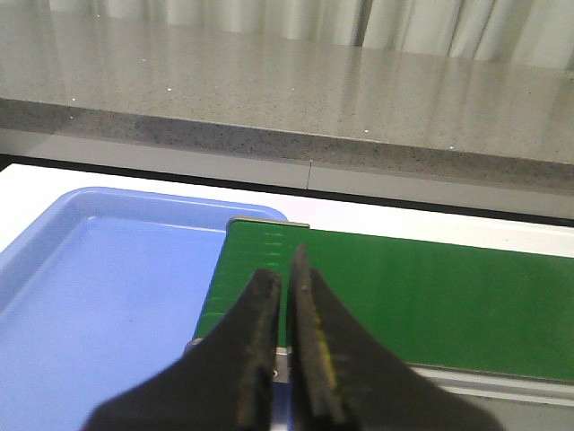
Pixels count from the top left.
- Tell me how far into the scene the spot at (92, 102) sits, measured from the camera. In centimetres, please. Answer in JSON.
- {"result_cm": 58.5}
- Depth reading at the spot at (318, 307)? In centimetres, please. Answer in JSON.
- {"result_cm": 8.9}
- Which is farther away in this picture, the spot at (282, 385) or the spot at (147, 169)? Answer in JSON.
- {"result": "spot at (147, 169)"}
